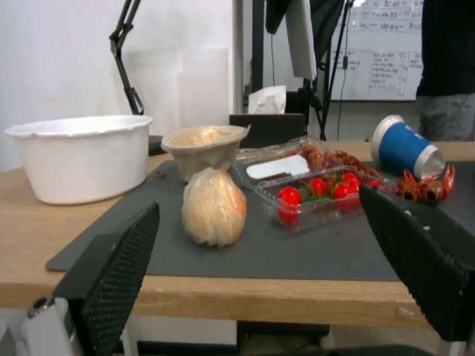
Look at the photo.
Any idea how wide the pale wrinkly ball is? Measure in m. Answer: approximately 0.073 metres
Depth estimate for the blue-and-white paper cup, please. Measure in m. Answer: approximately 0.486 metres
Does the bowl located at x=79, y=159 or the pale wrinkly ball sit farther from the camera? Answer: the bowl
